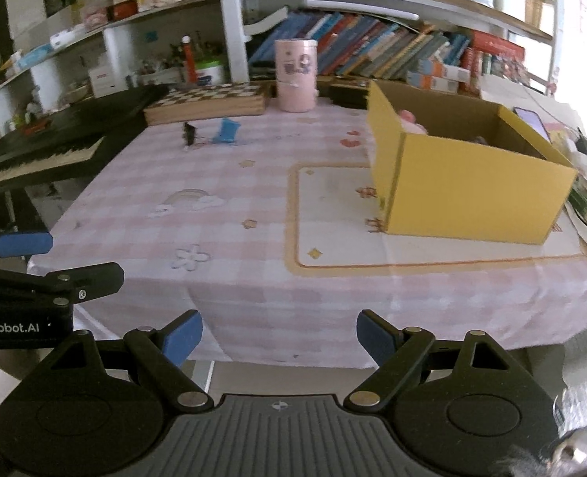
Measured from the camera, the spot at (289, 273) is 27.4cm away.
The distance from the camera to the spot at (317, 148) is 46.2cm.
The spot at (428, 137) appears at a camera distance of 22.5cm.
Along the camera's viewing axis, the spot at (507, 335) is 31.9cm out.
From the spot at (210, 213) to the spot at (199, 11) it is 86.1cm.
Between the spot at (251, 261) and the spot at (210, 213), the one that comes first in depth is the spot at (251, 261).
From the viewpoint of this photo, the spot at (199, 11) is 73.2cm away.
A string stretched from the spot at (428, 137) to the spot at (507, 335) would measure 30.8cm.
